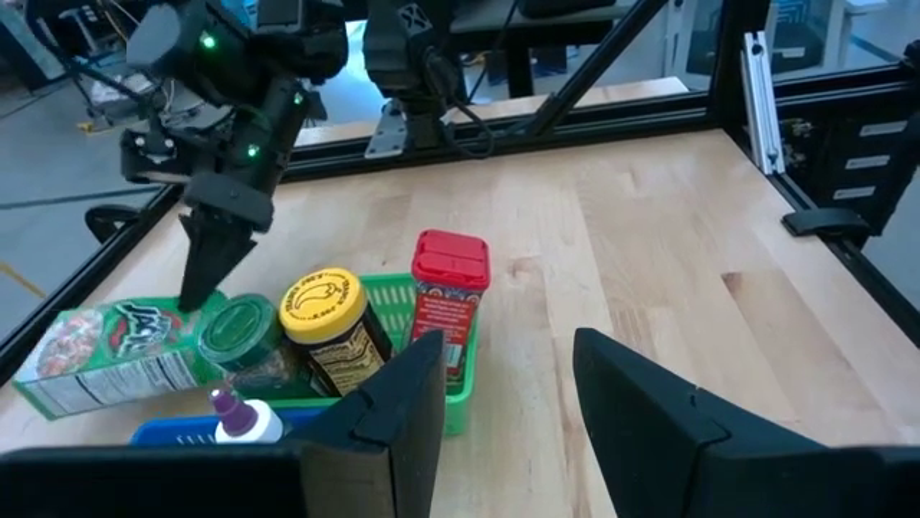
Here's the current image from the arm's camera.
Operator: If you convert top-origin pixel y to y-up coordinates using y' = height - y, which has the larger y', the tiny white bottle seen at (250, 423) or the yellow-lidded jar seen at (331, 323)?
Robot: the yellow-lidded jar
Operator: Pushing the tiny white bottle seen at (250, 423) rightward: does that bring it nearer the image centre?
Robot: yes
